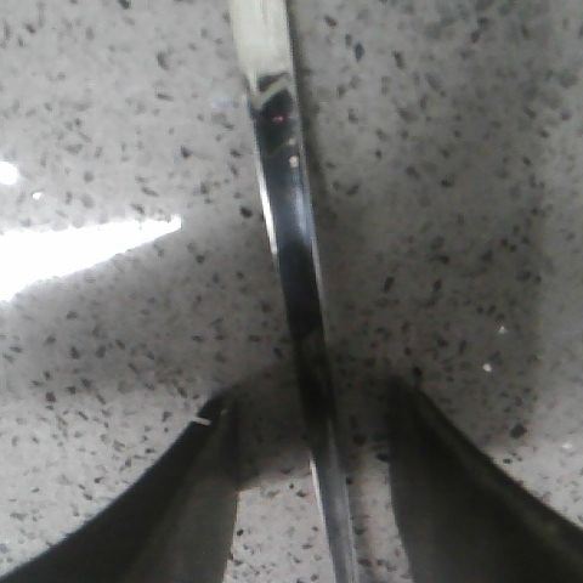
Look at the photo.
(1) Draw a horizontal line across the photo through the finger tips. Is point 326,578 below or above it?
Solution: Below
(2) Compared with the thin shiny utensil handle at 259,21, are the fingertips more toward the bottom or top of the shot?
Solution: Bottom
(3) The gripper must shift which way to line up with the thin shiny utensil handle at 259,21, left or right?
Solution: Left
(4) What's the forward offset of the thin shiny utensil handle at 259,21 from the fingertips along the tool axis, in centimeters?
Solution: 1 cm
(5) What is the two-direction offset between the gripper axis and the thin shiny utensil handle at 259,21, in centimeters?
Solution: Left by 1 cm and up by 8 cm
